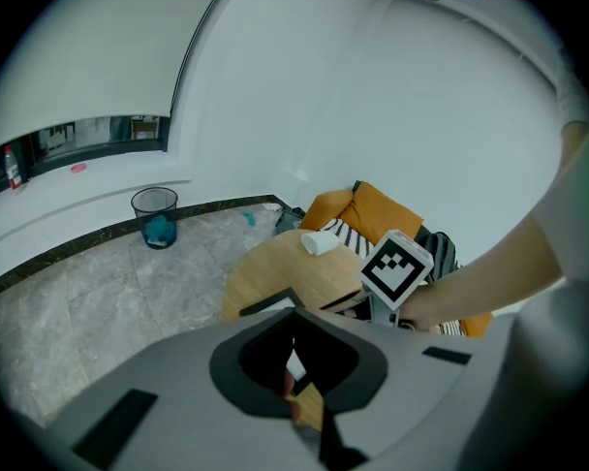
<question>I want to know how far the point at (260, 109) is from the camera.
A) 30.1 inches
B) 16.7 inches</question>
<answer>A)</answer>
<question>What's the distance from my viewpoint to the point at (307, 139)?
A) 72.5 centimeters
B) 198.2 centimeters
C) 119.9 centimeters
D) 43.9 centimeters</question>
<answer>C)</answer>
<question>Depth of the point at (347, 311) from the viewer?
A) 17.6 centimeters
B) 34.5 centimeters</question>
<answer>A)</answer>
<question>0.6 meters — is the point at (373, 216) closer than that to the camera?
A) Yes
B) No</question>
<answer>B)</answer>
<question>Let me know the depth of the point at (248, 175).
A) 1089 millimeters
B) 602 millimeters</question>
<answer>A)</answer>
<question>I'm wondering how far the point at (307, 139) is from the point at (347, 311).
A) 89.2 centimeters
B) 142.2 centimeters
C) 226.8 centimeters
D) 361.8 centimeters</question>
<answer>B)</answer>
